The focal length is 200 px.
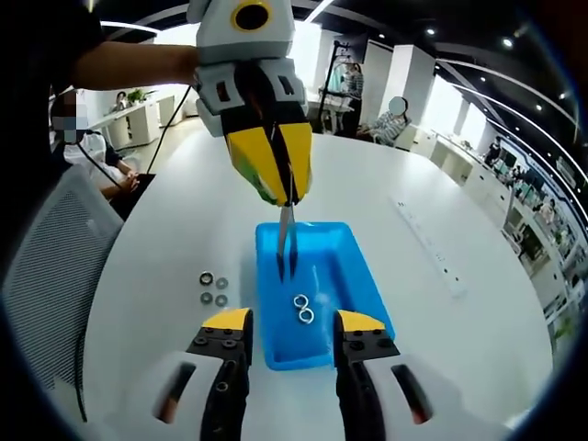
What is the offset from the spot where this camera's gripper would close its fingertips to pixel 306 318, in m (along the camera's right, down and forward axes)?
(0.009, 0.045, 0.078)

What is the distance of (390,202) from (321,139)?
41.2 cm

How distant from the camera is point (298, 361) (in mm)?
126

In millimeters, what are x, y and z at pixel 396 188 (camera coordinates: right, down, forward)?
(283, -101, 485)

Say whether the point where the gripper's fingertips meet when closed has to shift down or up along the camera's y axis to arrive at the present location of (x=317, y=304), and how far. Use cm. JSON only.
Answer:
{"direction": "down", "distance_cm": 3.4}

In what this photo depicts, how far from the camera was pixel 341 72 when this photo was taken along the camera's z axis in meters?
1.38

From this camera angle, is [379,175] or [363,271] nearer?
[363,271]

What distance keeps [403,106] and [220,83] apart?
87.69 inches

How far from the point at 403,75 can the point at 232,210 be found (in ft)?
14.45

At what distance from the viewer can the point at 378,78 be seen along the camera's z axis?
3009 mm

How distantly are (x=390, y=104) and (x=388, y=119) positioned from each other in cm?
19.9

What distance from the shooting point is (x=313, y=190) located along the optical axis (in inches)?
15.98

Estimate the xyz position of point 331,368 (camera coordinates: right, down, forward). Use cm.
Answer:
(3.8, 15.3, 16.2)

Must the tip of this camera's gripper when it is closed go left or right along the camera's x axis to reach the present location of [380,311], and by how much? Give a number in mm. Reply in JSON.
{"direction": "right", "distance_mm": 83}

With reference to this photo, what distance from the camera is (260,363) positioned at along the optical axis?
0.16 metres

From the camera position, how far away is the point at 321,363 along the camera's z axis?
127 millimetres

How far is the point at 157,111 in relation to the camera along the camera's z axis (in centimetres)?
257.7

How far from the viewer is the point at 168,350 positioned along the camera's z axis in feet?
0.47

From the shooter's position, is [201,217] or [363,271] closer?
[363,271]

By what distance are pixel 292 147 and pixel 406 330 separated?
0.836 feet

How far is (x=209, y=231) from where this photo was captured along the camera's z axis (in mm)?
281

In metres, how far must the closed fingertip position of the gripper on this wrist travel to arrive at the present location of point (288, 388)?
0.10

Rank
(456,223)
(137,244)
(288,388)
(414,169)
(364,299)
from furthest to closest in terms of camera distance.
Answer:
(414,169), (456,223), (137,244), (364,299), (288,388)

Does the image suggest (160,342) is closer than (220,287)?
Yes

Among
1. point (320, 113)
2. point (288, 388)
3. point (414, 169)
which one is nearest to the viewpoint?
point (288, 388)

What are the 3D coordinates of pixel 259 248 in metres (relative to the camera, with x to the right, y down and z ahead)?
(-0.039, 0.026, 0.209)

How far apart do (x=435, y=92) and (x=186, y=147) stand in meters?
5.16
